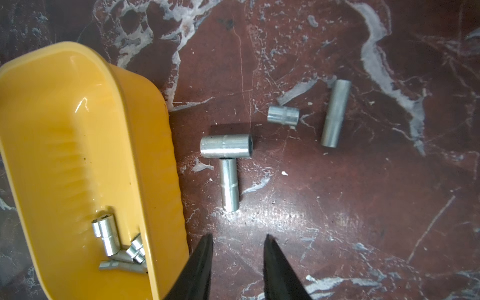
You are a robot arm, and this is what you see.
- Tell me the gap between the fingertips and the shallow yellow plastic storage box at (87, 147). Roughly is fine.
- 238 mm
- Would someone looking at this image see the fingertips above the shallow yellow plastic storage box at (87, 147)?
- no
